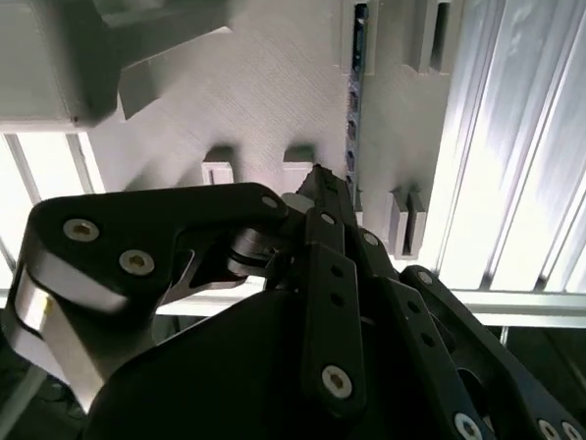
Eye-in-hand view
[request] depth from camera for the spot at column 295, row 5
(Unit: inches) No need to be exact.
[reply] 7 inches
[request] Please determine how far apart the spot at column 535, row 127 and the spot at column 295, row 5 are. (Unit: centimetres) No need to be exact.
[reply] 15 centimetres
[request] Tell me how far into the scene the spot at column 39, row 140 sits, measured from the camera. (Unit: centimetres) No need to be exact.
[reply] 24 centimetres
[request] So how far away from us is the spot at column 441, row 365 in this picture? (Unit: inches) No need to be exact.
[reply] 3 inches
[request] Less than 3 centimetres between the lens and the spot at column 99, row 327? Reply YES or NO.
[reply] NO
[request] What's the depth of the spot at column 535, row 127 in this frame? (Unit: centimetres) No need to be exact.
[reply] 22 centimetres
